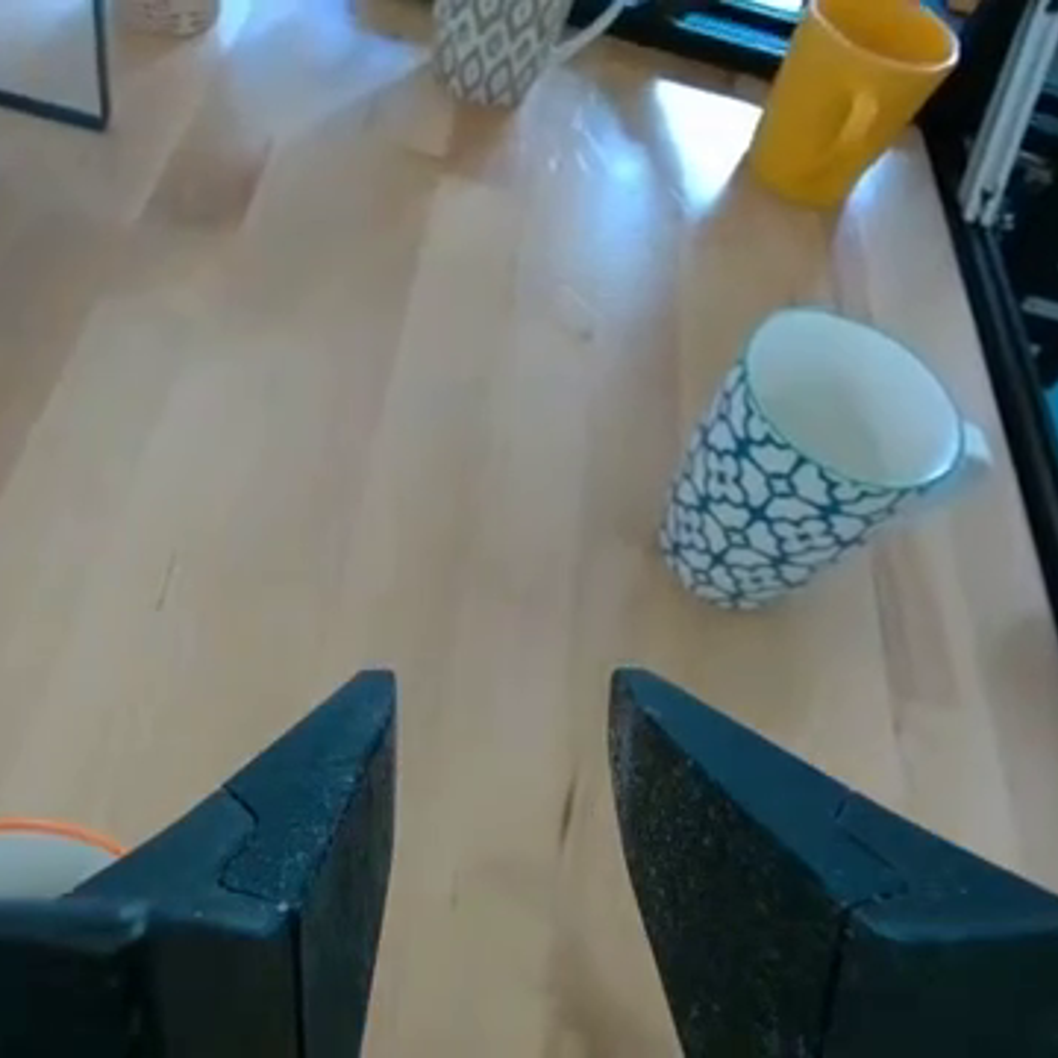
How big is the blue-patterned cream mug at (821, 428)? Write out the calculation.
True size ≈ 11.4 cm
Endpoints: (664, 523), (924, 368)
Apparent size = √((924 - 664)² + (523 - 368)²) = 303 px
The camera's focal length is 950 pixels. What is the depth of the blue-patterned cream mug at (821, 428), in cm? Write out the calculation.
Depth = focal length · true size / apparent size = 950 · 11.4 / 303 = 35.7 cm
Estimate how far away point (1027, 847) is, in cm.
37.6
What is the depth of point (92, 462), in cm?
39.1
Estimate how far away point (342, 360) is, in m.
0.449
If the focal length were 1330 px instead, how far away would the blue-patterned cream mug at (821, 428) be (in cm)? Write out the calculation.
Depth = focal length · true size / apparent size = 1330 · 11.4 / 303 = 50.0 cm
